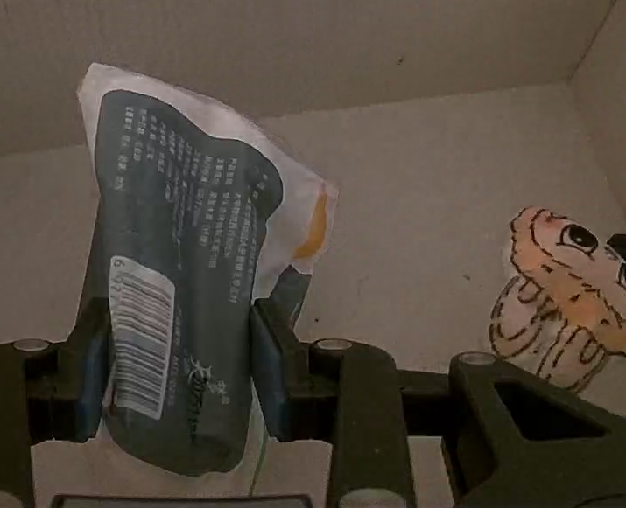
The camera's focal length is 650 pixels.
Prompt: How far does point 243,53 lie from the point of view of this shot? Answer in cm.
Response: 22.0 centimetres.

Prompt: Point 494,15 is how far from the camera? Answer in cm.
Response: 22.9 centimetres.

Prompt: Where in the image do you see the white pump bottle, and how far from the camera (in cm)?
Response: Not in the image.

Prompt: Which is closer to where the photo was taken from, point 537,227 or the dark grey snack pouch at 180,258?
Response: The dark grey snack pouch at 180,258.

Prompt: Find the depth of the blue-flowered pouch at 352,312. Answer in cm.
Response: No blue-flowered pouch visible.

